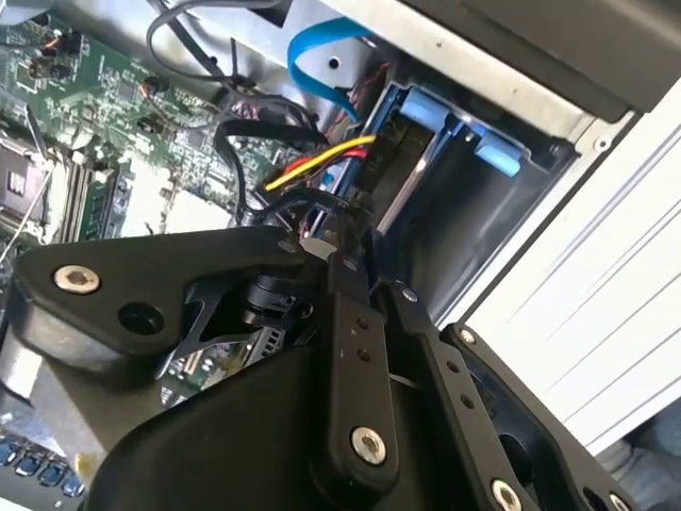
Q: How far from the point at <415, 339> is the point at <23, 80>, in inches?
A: Close to 14.4 inches.
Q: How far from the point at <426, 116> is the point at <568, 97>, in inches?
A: Close to 1.8 inches.
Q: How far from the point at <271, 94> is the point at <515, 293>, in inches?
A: Close to 10.1 inches.
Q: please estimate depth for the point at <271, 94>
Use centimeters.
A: The depth is 29.4 centimeters.
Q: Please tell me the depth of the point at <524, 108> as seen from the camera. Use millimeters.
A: 134 millimeters from the camera.
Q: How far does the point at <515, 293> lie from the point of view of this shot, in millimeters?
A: 364 millimeters from the camera.
